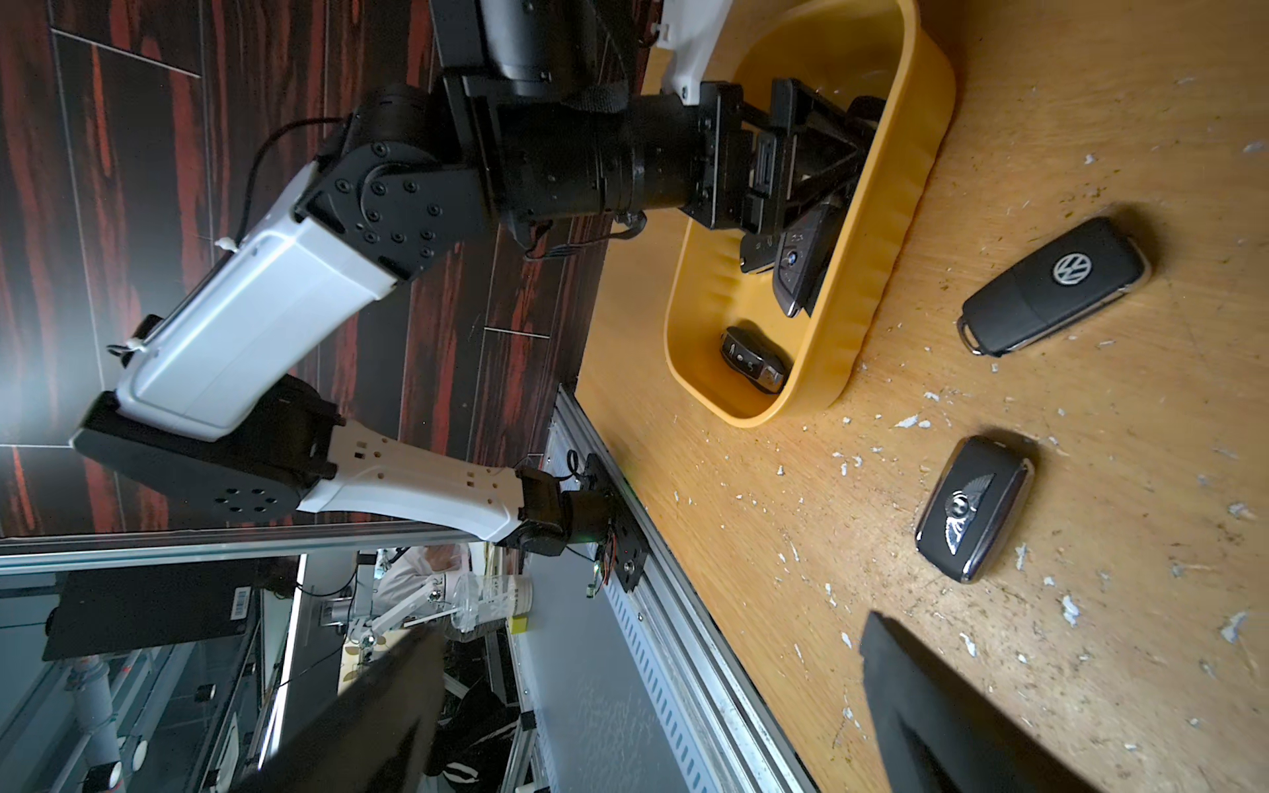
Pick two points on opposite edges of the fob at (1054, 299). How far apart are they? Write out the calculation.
True size: about 3.4 cm
Edges: (1028, 256), (1069, 324)
Size in the image = sqrt((1069 - 1028)^2 + (324 - 256)^2) = 79 px
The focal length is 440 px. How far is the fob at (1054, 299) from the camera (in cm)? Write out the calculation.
Depth = focal length * true size / size in the image = 440 * 3.4 / 79 = 18.9 cm
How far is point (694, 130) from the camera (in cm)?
23.8
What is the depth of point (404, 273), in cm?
24.1
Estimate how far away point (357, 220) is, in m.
0.218
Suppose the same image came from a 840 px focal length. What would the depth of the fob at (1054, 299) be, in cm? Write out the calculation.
Depth = focal length * true size / size in the image = 840 * 3.4 / 79 = 36.2 cm
